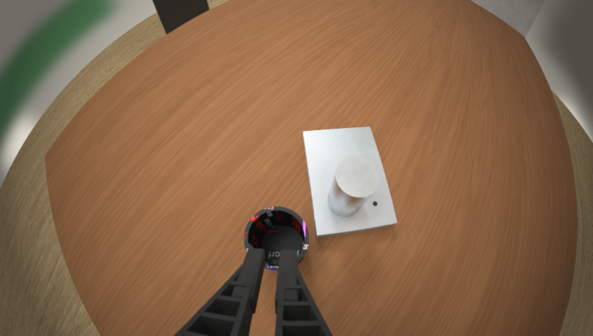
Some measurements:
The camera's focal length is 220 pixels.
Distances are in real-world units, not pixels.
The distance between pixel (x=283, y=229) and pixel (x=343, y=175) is 0.080 m.
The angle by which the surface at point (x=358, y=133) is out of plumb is 90°.
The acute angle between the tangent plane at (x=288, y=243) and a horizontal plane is 0°.
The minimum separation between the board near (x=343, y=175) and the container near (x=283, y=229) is 0.009 m.
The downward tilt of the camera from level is 63°.
